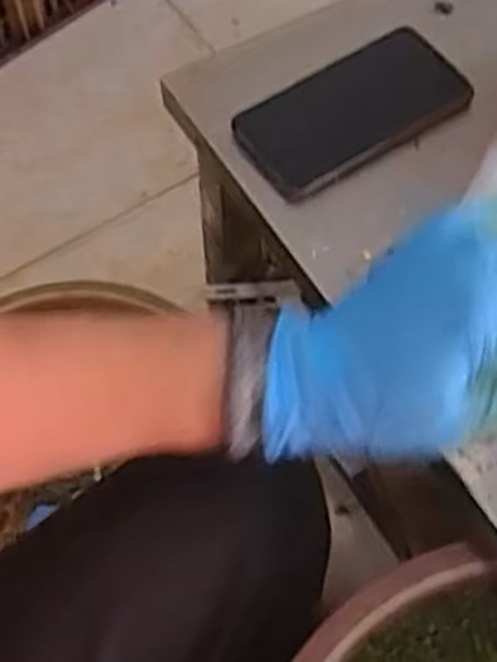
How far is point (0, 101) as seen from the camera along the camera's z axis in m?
1.24

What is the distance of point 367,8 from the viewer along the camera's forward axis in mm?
651

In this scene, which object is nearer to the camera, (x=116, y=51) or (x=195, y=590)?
(x=195, y=590)

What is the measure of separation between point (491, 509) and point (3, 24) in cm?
105.5

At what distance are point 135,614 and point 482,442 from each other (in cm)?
20.6

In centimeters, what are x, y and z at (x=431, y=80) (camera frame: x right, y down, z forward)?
(12.5, -17.0, 60.9)

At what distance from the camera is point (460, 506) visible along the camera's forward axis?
64.6 centimetres

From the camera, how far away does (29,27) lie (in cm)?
128.1

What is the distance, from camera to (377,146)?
1.921 ft

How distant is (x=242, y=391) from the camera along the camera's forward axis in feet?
1.11

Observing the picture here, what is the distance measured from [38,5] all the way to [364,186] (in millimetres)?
836

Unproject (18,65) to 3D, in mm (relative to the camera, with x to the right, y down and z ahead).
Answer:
(-322, -371, 1274)

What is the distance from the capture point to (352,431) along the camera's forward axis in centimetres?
34.6

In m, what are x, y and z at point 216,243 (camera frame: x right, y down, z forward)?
(-0.024, -0.066, 0.688)

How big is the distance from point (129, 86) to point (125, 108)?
0.05 metres

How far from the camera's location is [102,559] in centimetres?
45.9

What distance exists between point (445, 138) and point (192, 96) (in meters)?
0.17

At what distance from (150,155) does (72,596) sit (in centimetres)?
81.9

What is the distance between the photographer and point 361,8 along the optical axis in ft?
2.13
